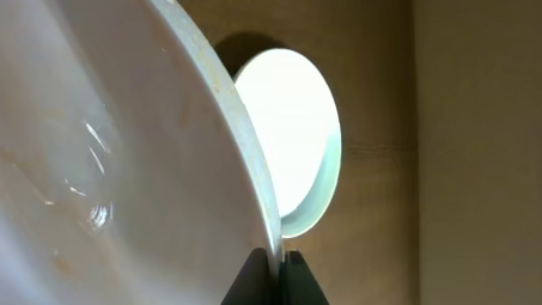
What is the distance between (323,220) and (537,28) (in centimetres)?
43.5

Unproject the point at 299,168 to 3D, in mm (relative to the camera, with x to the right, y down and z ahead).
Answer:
(32, 17, 438)

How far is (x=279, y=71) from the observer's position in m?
0.404

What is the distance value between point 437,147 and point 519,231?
0.175 meters

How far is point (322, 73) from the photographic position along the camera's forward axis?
477 millimetres

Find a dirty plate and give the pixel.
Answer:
(52, 152)

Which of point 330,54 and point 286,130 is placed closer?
point 286,130

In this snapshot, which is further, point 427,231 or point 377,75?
point 427,231

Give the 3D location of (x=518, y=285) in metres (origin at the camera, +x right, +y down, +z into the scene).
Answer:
(0.377, 0.201, 0.596)

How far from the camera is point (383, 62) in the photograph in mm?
601

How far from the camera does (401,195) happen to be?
2.102ft

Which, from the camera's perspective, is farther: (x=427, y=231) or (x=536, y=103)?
(x=427, y=231)

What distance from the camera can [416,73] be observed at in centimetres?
69.3

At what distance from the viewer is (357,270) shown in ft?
1.745

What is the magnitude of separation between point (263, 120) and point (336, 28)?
19.6 centimetres

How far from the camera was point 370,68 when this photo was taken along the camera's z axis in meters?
0.571

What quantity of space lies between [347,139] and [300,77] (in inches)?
5.22

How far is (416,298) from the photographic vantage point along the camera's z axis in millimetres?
682
